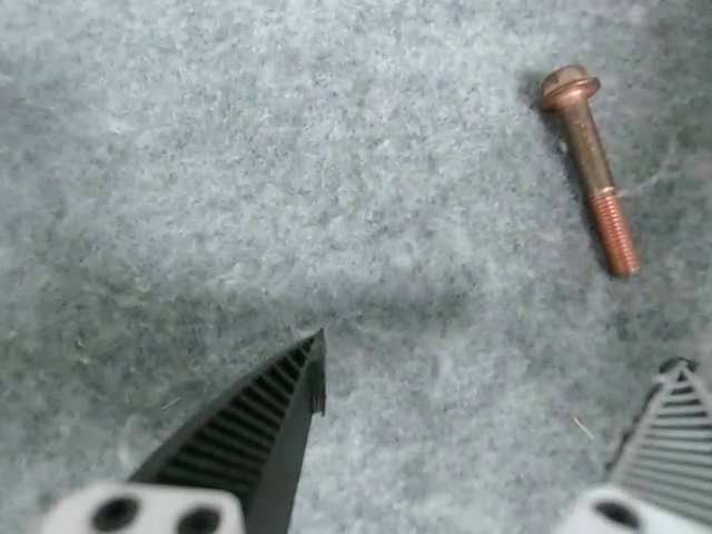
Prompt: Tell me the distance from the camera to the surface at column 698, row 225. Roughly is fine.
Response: About 18 centimetres from the camera.

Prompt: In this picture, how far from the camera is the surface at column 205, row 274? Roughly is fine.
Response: I'd estimate 17 centimetres.

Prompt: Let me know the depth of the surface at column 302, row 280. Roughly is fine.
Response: Estimated at 17 centimetres.

